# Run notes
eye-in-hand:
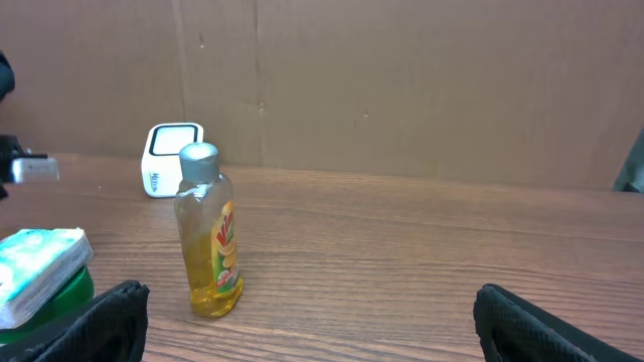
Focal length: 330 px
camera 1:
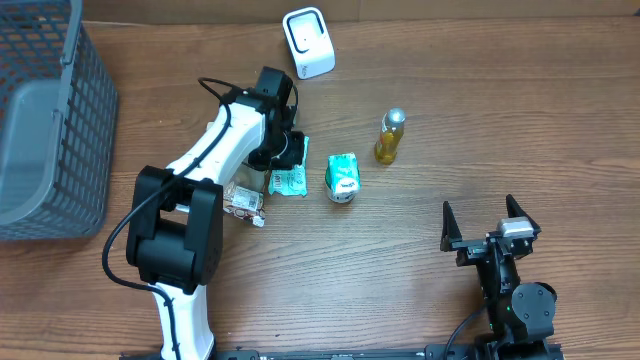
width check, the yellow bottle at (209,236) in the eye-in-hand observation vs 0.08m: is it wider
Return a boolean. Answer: False
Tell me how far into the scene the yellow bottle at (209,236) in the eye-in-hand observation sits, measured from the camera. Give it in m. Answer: 0.283m.
